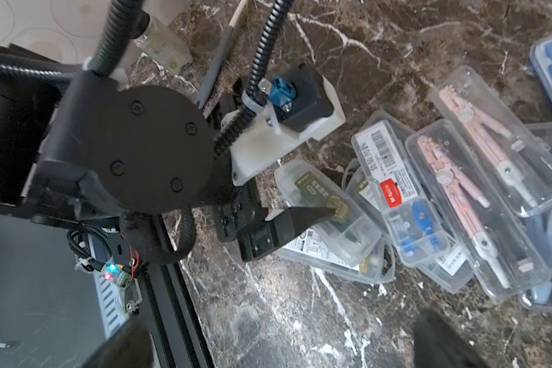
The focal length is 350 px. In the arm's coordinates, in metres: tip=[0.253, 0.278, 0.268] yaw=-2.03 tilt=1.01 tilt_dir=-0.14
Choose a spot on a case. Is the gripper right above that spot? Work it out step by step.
Case: pixel (533, 181)
Where the gripper would land: (415, 327)
Offset right in the image: about 0.106 m
Offset up in the image: about 0.093 m
Image right, in the arm's axes = (cos(yaw), sin(yaw)) = (cos(-2.03), sin(-2.03)) = (-0.443, -0.896)
Image up, in the arm's axes = (-sin(yaw), cos(yaw)) = (0.896, -0.443)
Move = offset right * image right + offset up * image up = 0.106 * (-0.443, -0.896) + 0.093 * (0.896, -0.443) = (0.036, -0.136) m
Target = tip + move = (0.253, 0.278) + (0.036, -0.136) = (0.289, 0.142) m
Distance to move = sqrt(0.036^2 + (-0.136)^2) = 0.141 m
Lined up (within 0.02 m)? 0.141 >= 0.02, so no
